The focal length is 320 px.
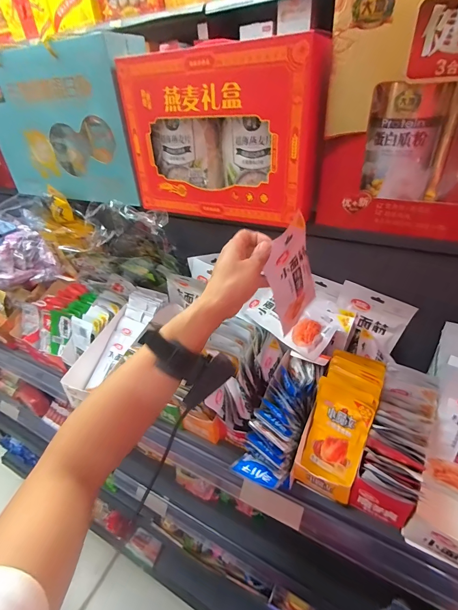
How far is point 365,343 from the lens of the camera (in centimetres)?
58.7

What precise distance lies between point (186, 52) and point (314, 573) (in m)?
1.161

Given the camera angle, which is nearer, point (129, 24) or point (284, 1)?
point (284, 1)

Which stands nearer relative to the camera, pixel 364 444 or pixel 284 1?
pixel 364 444

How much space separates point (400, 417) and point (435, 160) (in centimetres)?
37.9

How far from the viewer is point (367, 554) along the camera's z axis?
2.095 feet

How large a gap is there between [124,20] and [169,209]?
1984 mm

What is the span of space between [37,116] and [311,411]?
853mm

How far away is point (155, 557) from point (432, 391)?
1.279 metres

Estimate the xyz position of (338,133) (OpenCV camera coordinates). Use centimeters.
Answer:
(16.3, -25.7, 47.4)

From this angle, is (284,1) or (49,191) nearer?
(49,191)

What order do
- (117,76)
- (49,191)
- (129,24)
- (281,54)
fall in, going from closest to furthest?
(281,54) → (117,76) → (49,191) → (129,24)

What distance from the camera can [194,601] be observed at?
1.156 m

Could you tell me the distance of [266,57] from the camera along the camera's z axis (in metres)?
0.445

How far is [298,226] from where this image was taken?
425 mm

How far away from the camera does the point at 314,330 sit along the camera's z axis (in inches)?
23.23

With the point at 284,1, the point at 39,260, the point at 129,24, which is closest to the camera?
the point at 39,260

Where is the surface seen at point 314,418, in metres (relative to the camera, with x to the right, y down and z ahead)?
(0.136, 0.180, 0.502)

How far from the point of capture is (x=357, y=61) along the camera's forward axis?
0.420m

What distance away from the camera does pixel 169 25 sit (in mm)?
1811

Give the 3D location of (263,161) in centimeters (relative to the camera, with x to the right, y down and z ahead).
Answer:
(5.8, -24.4, 54.0)

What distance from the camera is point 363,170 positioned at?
499mm

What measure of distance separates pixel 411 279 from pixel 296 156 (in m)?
0.296
